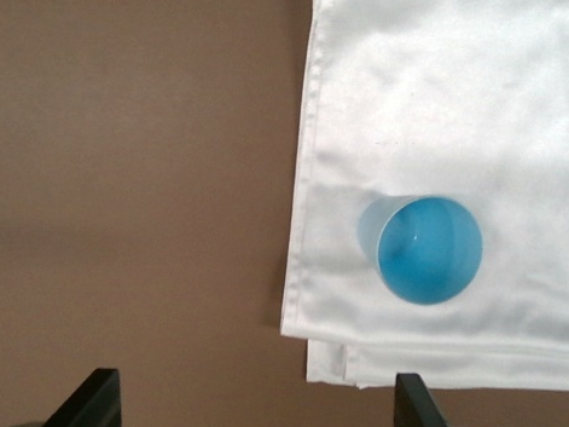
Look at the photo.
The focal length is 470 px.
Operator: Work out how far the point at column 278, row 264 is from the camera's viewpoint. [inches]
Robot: 15.8 inches
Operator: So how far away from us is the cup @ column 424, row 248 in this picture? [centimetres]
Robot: 38.8 centimetres
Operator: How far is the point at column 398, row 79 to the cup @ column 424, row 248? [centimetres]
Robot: 14.0 centimetres
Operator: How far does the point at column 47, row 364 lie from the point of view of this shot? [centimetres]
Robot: 40.8 centimetres
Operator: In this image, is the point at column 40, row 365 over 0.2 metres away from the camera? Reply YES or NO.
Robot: YES
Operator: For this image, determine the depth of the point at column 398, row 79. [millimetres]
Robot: 377 millimetres
